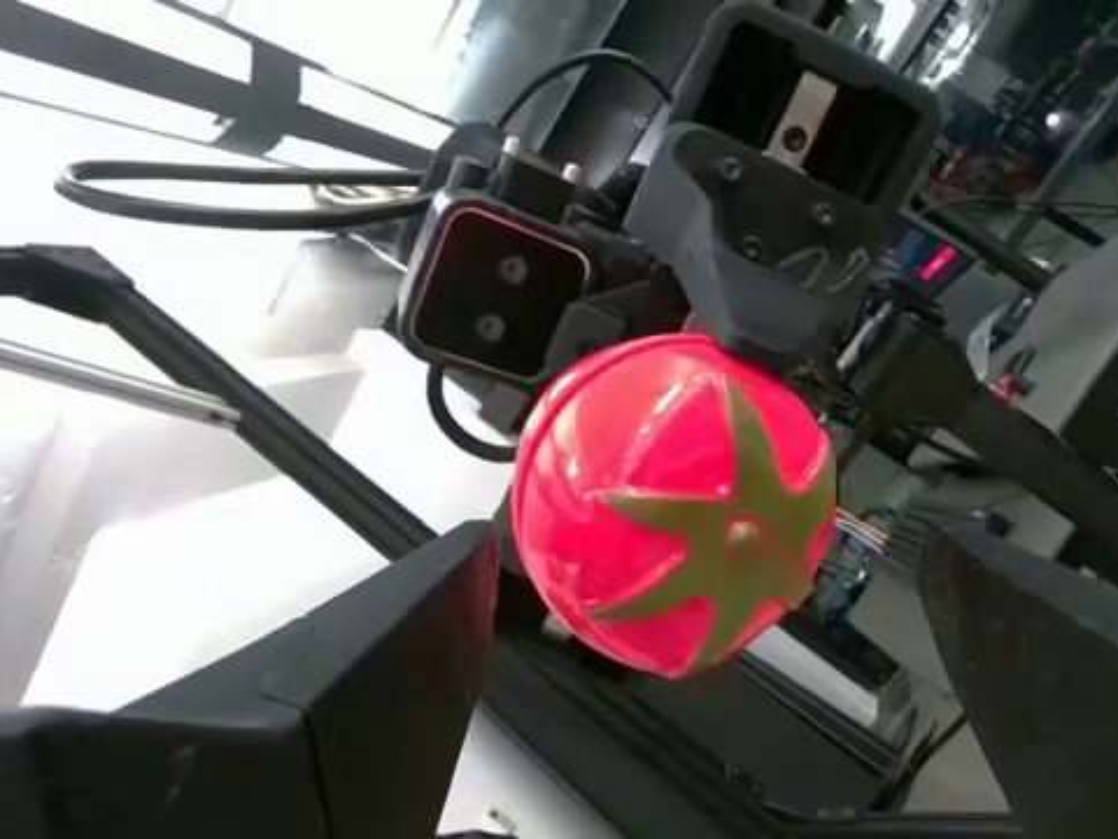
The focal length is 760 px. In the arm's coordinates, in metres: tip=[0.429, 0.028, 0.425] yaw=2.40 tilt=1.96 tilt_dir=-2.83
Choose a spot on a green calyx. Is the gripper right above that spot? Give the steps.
Green calyx: at (730, 525)
Where the gripper would land: (718, 548)
Error right in the image ≈ 0.003 m
Error up in the image ≈ -0.004 m
Image right, in the arm's axes = (cos(yaw), sin(yaw)) = (cos(2.40), sin(2.40)) = (-0.737, 0.675)
Image up, in the arm's axes = (-sin(yaw), cos(yaw)) = (-0.675, -0.737)
Move = error right × image right + error up × image up = 0.003 × (-0.737, 0.675) + (-0.004) × (-0.675, -0.737) = (0.000, 0.005) m
New position = tip + move = (0.429, 0.028) + (0.000, 0.005) = (0.429, 0.033) m
Distance to move = √(0.000² + 0.005²) = 0.005 m
Lined up (within 0.02 m)? 0.005 < 0.02, so yes
